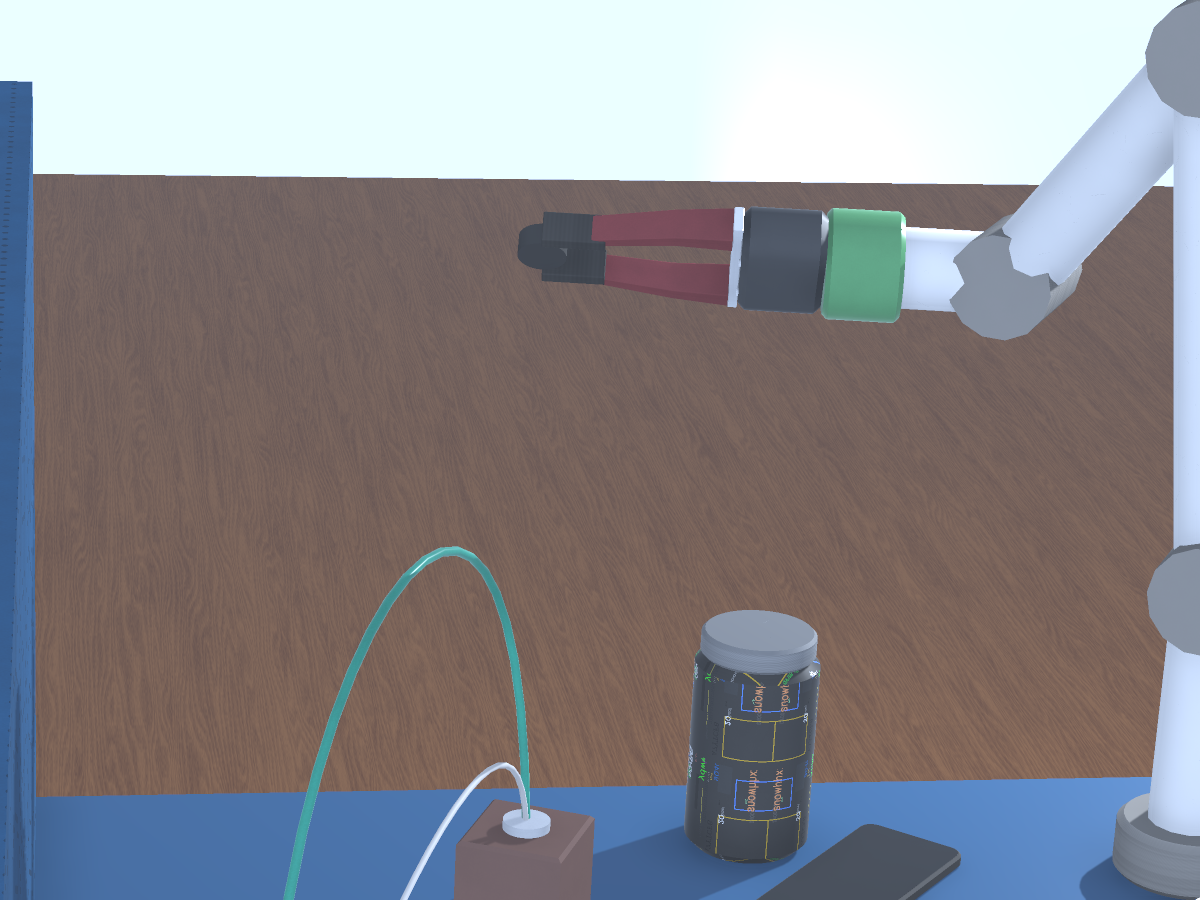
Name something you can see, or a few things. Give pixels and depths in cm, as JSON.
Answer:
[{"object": "jar", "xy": [752, 736], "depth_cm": 196.0}]

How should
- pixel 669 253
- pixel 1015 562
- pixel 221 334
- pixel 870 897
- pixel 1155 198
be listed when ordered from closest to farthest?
pixel 870 897 → pixel 1015 562 → pixel 221 334 → pixel 669 253 → pixel 1155 198

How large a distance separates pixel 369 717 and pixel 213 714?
0.603ft

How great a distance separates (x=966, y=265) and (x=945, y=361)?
3.433 meters

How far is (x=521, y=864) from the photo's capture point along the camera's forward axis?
5.588 ft

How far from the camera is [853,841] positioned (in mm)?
2010

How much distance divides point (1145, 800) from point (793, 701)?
234 mm

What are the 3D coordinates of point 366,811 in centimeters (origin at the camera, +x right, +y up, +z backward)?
(-14.2, -22.0, -203.5)

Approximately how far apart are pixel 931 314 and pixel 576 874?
13.262 feet

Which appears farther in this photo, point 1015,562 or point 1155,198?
point 1155,198

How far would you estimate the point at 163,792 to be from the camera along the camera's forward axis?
374.1 centimetres

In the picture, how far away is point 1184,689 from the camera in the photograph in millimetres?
1954

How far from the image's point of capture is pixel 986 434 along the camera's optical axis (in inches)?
200.79

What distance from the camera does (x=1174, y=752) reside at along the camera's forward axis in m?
1.968

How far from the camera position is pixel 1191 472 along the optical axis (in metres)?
1.916

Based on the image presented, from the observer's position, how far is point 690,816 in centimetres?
200.2

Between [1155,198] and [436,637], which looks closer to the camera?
[436,637]

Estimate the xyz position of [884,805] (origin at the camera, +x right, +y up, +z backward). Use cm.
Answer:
(17.7, -22.1, -208.1)
